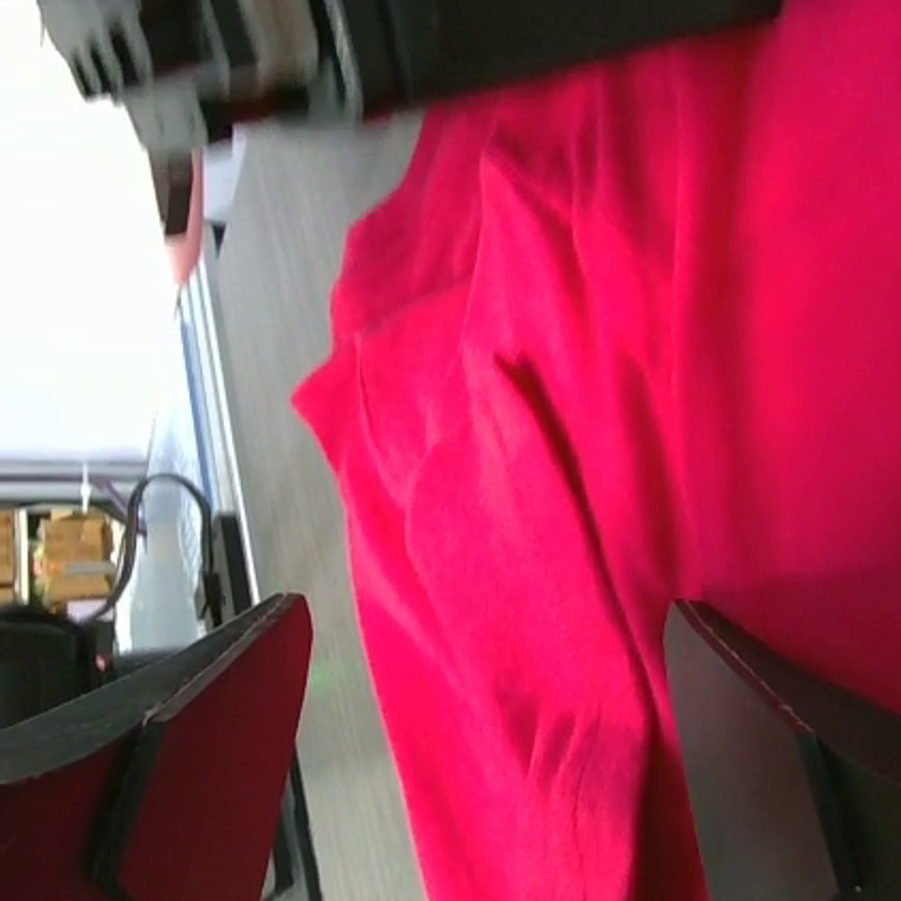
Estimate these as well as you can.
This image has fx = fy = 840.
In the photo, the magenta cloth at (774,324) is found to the right of the gripper.
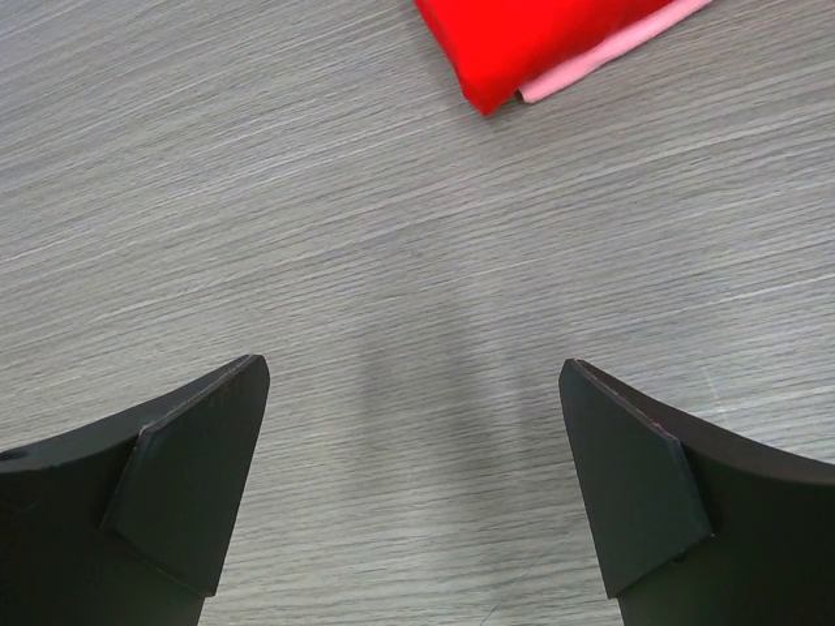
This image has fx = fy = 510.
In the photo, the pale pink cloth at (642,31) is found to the right of the gripper.
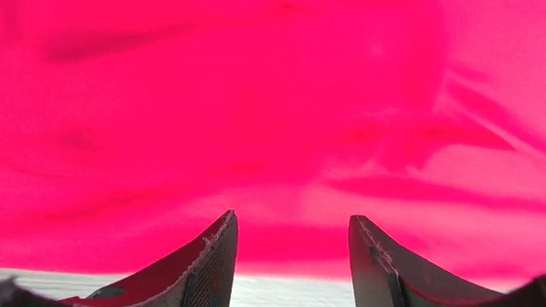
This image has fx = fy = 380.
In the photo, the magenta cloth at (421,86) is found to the right of the gripper.
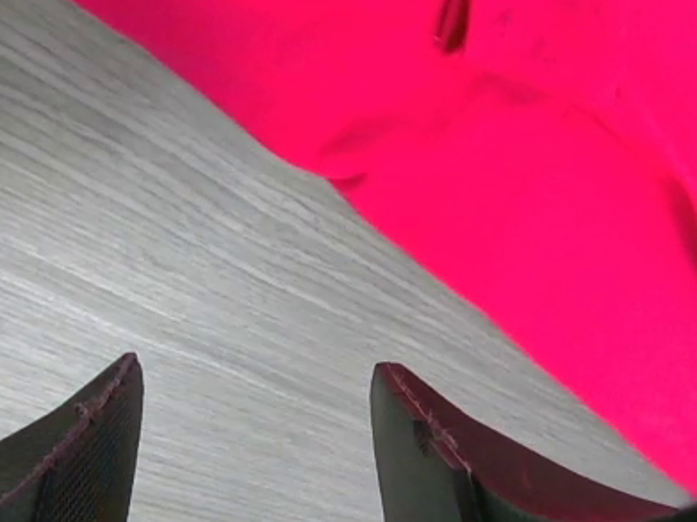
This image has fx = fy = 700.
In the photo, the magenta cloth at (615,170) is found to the right of the gripper.
